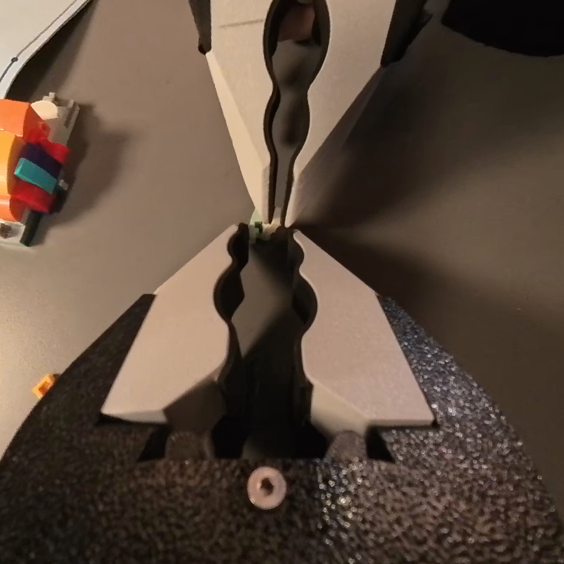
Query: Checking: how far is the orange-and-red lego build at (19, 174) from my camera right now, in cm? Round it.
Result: approximately 12 centimeters
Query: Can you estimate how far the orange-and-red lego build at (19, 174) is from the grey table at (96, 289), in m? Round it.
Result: approximately 0.06 meters
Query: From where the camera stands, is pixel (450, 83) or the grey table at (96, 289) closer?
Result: the grey table at (96, 289)
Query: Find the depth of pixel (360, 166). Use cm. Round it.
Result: approximately 17 centimeters
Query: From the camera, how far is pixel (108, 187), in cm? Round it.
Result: approximately 15 centimeters
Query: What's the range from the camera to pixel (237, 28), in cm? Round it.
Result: approximately 10 centimeters
